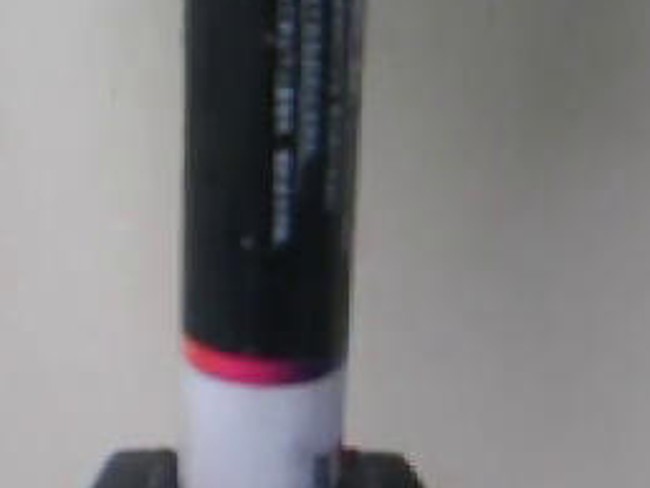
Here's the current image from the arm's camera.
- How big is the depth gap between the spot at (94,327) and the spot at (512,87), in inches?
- About 1.2in.
